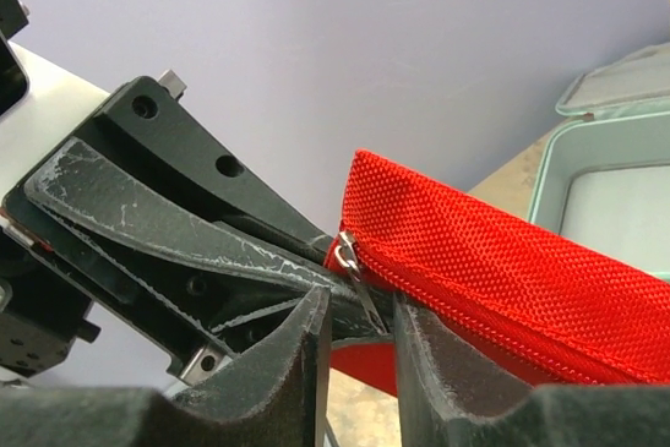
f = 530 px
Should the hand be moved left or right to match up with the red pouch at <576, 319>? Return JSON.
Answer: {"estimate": "right"}
